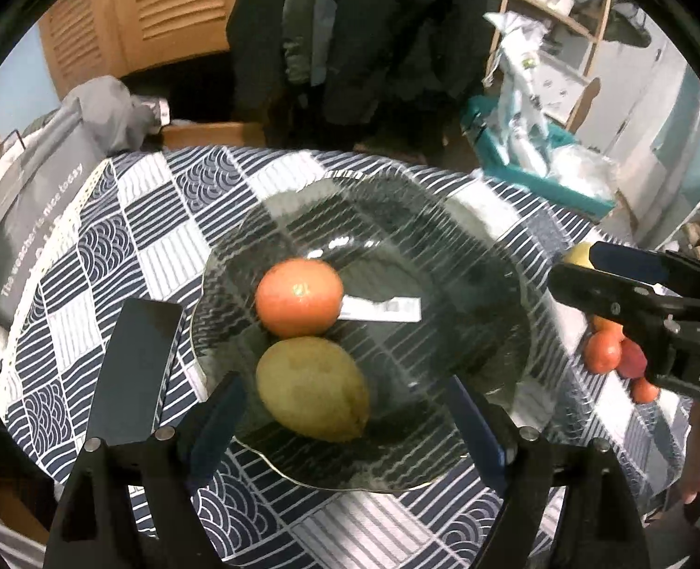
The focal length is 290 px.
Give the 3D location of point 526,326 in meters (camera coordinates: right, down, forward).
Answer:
(0.127, 0.029, 0.177)

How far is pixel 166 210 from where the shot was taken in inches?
10.59

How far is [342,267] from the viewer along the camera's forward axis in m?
0.256

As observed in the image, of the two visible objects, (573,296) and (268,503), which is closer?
(573,296)

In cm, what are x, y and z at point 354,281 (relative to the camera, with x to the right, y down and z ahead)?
(0.4, -0.2, 25.0)

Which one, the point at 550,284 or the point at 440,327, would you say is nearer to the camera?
the point at 550,284

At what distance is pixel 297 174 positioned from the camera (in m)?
0.289

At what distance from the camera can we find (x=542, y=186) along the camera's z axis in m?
0.407

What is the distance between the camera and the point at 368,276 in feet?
0.834

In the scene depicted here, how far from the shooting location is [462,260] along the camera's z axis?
0.235 meters

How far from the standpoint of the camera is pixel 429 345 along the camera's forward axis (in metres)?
0.223

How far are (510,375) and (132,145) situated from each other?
0.797 m

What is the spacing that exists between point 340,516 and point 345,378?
10.6 cm

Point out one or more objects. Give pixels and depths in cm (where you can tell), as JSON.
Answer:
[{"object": "yellow-green pear", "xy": [311, 387], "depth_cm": 14.8}, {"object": "orange tomato", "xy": [299, 297], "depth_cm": 17.2}, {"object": "white barcode label", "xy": [381, 308], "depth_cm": 23.8}, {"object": "teal box", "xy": [544, 168], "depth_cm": 44.9}, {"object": "grey paper bag", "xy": [27, 215]}, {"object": "dark glass plate", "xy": [465, 271]}]

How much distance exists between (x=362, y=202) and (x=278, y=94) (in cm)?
35.2

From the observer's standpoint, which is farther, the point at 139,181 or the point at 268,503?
the point at 139,181

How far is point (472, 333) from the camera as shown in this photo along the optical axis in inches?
8.77

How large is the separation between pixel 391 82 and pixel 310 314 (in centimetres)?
52.1
